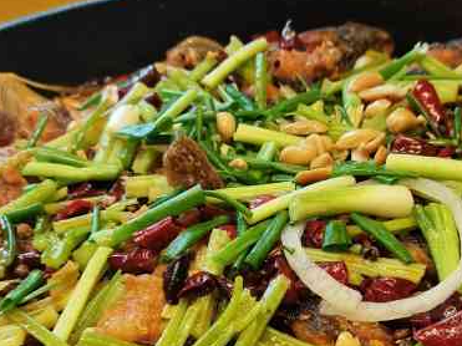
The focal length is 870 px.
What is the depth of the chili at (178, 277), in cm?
28.0
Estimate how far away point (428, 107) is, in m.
0.33
